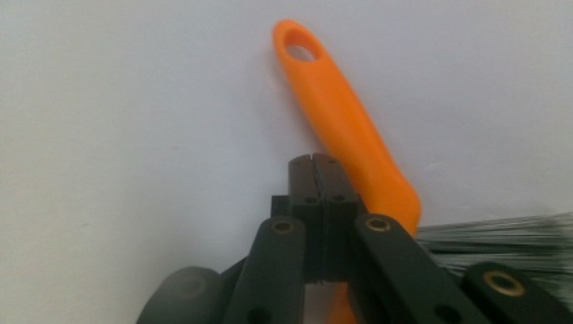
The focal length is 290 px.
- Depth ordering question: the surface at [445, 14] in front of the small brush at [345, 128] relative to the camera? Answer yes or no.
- no
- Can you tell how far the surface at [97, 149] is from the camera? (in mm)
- I'd say 126 millimetres.
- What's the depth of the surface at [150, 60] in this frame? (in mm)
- About 153 millimetres.
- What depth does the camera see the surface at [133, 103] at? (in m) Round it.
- Its depth is about 0.14 metres.
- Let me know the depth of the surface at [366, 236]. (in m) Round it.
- Close to 0.07 metres.
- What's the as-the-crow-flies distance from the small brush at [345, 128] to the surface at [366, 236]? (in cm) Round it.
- About 5 centimetres apart.
